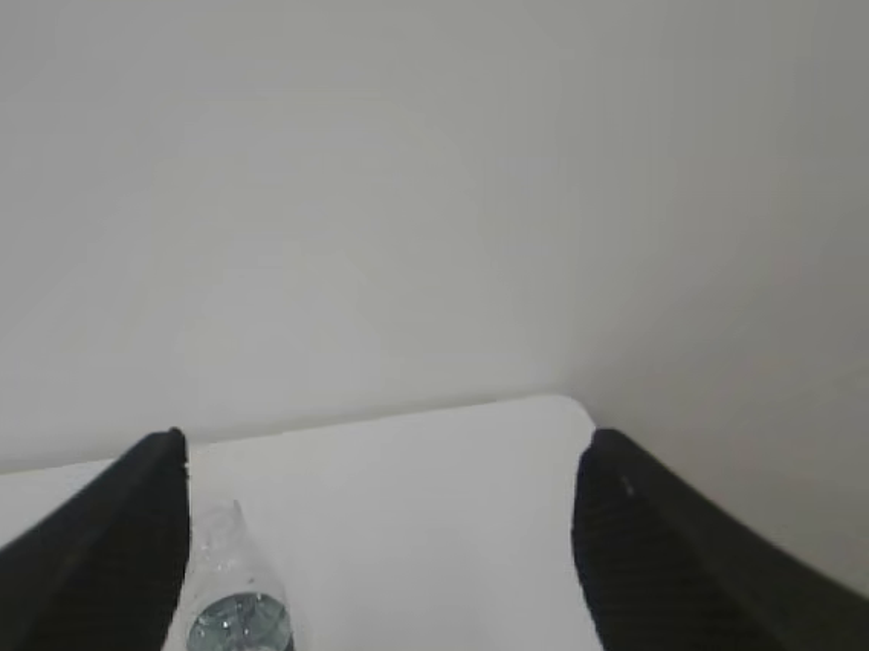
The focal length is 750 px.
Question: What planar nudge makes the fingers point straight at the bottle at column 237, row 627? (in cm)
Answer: 6.9 left / 24.2 down

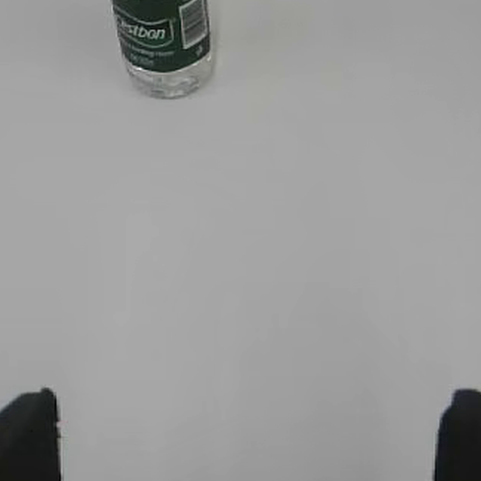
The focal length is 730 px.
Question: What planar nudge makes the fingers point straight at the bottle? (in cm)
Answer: 4.1 left / 2.9 up

